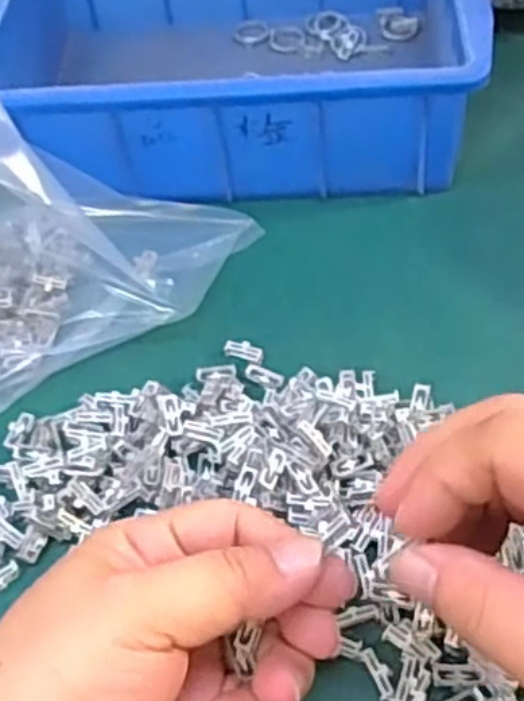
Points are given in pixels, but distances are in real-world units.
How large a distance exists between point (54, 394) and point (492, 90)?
0.934ft

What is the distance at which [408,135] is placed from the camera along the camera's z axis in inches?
15.06

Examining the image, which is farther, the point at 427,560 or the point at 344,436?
the point at 344,436

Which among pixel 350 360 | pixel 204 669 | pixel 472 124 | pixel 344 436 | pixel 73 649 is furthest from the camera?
pixel 472 124

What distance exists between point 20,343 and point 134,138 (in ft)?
0.356

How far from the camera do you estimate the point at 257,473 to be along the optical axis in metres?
0.306

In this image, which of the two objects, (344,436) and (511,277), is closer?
(344,436)

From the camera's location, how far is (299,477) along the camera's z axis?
0.991 ft

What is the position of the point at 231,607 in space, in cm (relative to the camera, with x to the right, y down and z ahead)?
(-0.8, 6.6, 21.9)

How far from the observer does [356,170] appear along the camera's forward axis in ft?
1.325

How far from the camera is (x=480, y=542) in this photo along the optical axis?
9.73 inches

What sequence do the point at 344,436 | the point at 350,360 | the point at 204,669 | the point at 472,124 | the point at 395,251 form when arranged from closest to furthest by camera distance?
the point at 204,669, the point at 344,436, the point at 350,360, the point at 395,251, the point at 472,124

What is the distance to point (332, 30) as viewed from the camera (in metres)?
0.493

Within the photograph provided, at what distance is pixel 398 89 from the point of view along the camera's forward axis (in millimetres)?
361

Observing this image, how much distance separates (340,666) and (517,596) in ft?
0.306

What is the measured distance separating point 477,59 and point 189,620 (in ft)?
0.874

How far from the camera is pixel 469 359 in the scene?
0.347 metres

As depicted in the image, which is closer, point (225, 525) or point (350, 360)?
point (225, 525)

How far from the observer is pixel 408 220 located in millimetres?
405

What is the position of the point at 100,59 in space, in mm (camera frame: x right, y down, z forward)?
(-97, -174, 504)

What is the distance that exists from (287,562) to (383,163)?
230 millimetres

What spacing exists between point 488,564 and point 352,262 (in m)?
0.203

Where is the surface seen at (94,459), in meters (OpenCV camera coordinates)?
(-0.063, 0.041, 0.320)
